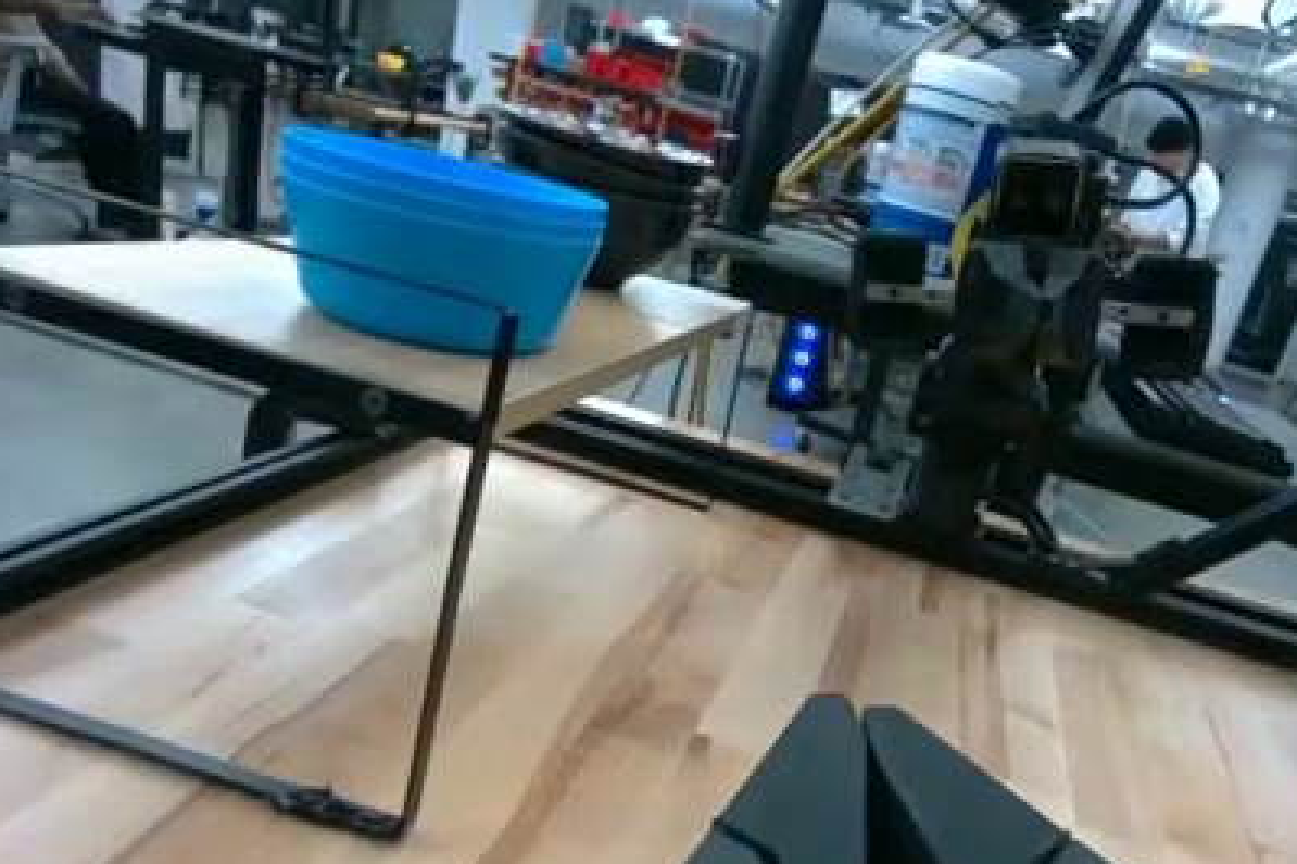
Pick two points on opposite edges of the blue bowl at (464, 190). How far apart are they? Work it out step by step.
Physical span ≈ 11.5 cm
Edges: (284, 148), (605, 222)
Span in pixels = √((605 - 284)² + (222 - 148)²) = 329 px
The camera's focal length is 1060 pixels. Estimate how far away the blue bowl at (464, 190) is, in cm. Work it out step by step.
Distance from the camera = focal length · physical span / span in pixels = 1060 · 11.5 / 329 = 37.1 cm
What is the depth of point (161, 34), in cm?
303.0
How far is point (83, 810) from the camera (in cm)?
37.8
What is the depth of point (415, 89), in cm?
356.9
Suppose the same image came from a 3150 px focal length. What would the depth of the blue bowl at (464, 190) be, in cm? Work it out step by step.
Distance from the camera = focal length · physical span / span in pixels = 3150 · 11.5 / 329 = 110.1 cm
